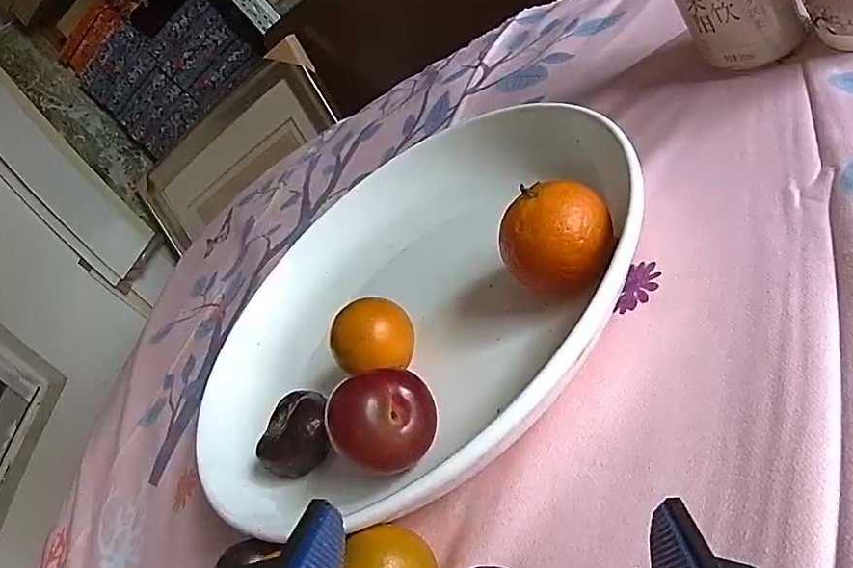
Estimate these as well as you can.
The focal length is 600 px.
white plate (x, y): <419, 243>
the mandarin near <556, 235> camera distance: 21.1cm
the yellow-orange fruit near <373, 334> depth estimate: 24.6cm
distance from camera to the red plum: 20.2cm
